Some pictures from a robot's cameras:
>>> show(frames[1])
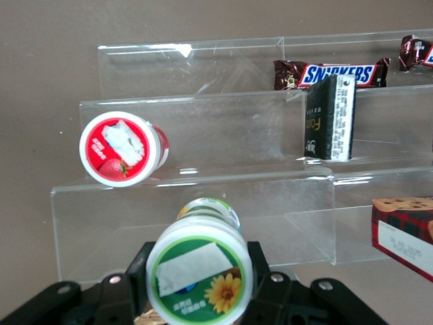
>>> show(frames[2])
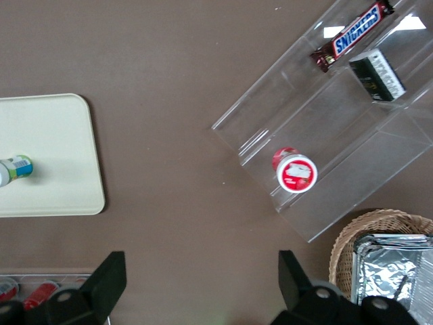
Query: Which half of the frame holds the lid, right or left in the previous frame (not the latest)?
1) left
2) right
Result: 1
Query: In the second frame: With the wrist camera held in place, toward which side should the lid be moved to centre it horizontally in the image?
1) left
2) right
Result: 1
